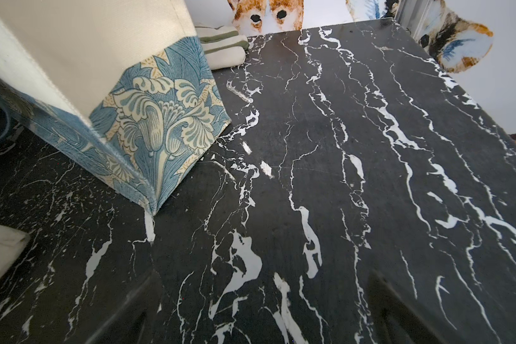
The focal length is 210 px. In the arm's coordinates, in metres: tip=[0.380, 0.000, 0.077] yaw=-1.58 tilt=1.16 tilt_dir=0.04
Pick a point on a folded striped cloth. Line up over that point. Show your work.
Folded striped cloth: pixel (222, 48)
Spot straight below the gripper: (275, 303)
Offset right in the picture ~ -0.076 m
Offset up in the picture ~ 0.316 m
Picture right, in the arm's axes = (cos(yaw), sin(yaw)) = (cos(-1.58), sin(-1.58)) = (-0.009, -1.000)
Picture up, in the arm's axes = (-sin(yaw), cos(yaw)) = (1.000, -0.009)
Move = offset right * picture right + offset up * picture up = -0.076 * (-0.009, -1.000) + 0.316 * (1.000, -0.009) = (0.317, 0.073) m
New position = tip + move = (0.380, 0.000) + (0.317, 0.073) = (0.697, 0.073) m
Distance to move = sqrt(0.317**2 + 0.073**2) = 0.325 m
Lined up before moving (within 0.02 m)? 0.325 >= 0.02, so no
